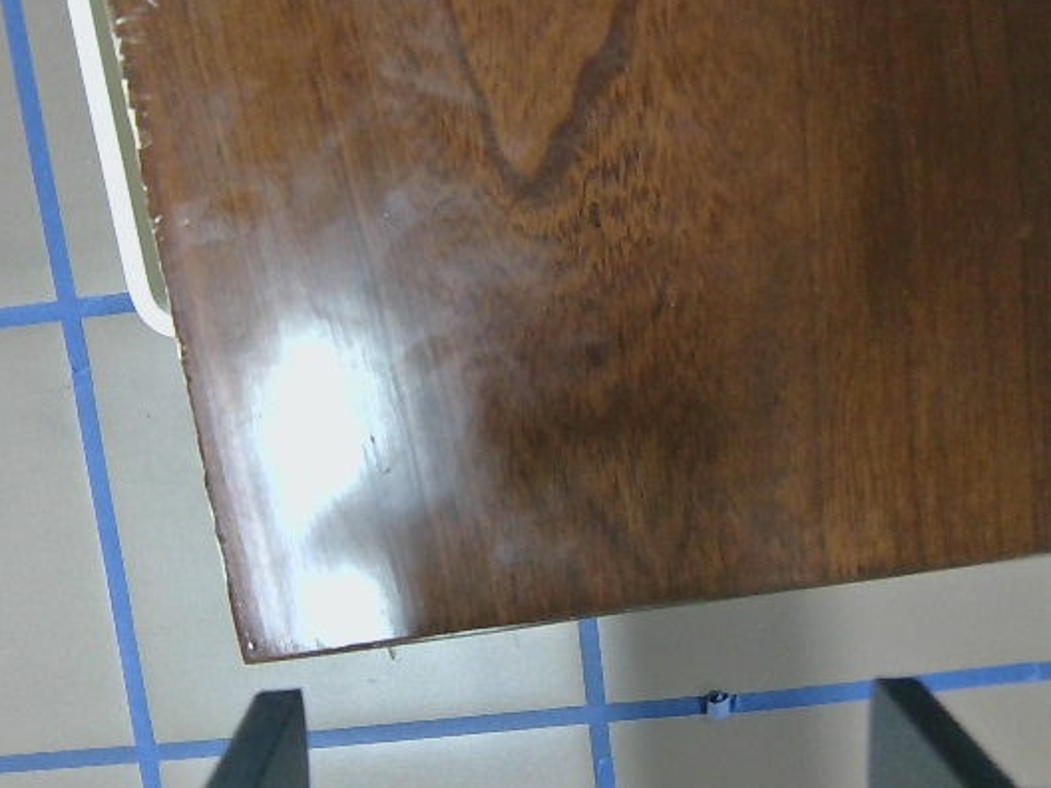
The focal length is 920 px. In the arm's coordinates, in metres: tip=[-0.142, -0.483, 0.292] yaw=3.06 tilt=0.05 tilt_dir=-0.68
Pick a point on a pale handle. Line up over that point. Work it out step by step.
Pale handle: at (96, 114)
Going straight down, the gripper lands at: (572, 560)
Offset right in the picture ~ -0.149 m
Offset up in the picture ~ 0.132 m
Picture right, in the arm's axes = (cos(yaw), sin(yaw)) = (cos(3.06), sin(3.06)) = (-0.997, 0.082)
Picture up, in the arm's axes = (-sin(yaw), cos(yaw)) = (-0.082, -0.997)
Move = offset right * picture right + offset up * picture up = -0.149 * (-0.997, 0.082) + 0.132 * (-0.082, -0.997) = (0.138, -0.144) m
New position = tip + move = (-0.142, -0.483) + (0.138, -0.144) = (-0.004, -0.627) m
Distance to move = sqrt(0.138**2 + (-0.144)**2) = 0.199 m
Lined up to begin with (within 0.02 m)? 0.199 >= 0.02, so no
